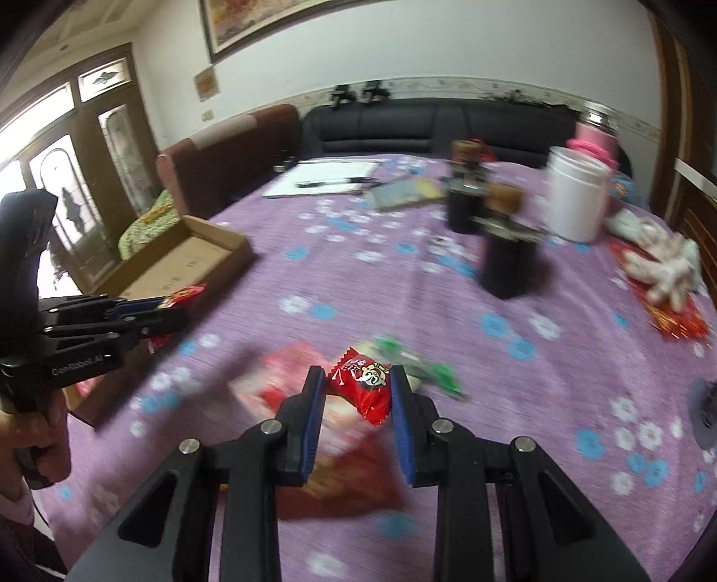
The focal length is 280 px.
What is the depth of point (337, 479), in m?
0.12
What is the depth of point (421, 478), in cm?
6.2
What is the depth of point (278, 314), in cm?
25.3
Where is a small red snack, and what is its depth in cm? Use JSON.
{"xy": [359, 378], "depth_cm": 11.4}
